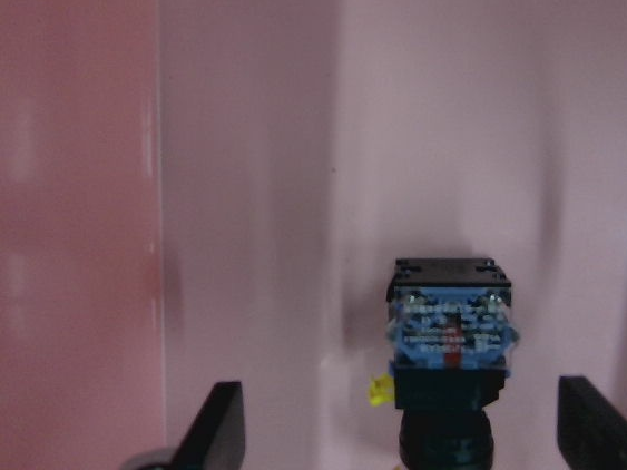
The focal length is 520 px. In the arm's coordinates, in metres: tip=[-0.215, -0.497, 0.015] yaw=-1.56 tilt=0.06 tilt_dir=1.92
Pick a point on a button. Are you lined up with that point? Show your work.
Button: pixel (451, 343)
Going straight down, the gripper lands at: (397, 390)
Error right in the picture ~ 0.015 m
Error up in the picture ~ 0.023 m
Picture right, in the arm's axes = (cos(yaw), sin(yaw)) = (cos(-1.56), sin(-1.56)) = (0.011, -1.000)
Picture up, in the arm's axes = (-sin(yaw), cos(yaw)) = (1.000, 0.011)
Move = error right * picture right + error up * picture up = 0.015 * (0.011, -1.000) + 0.023 * (1.000, 0.011) = (0.023, -0.015) m
Goal = tip + move = (-0.215, -0.497) + (0.023, -0.015) = (-0.192, -0.512) m
Distance to move = sqrt(0.023**2 + (-0.015)**2) = 0.027 m
Lined up (within 0.02 m)? 0.027 >= 0.02, so no
